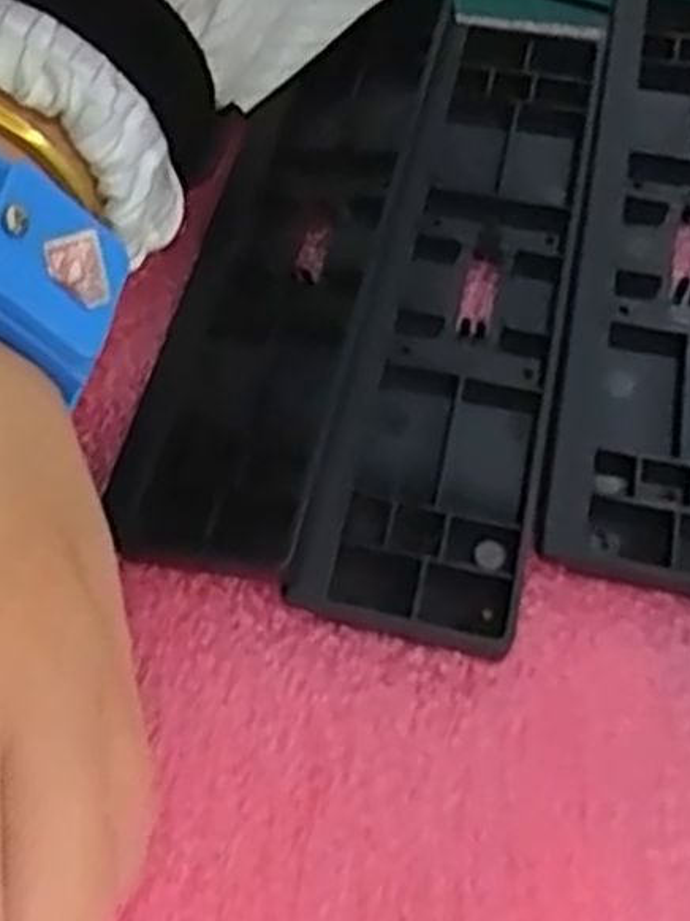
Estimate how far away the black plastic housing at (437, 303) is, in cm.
25.4
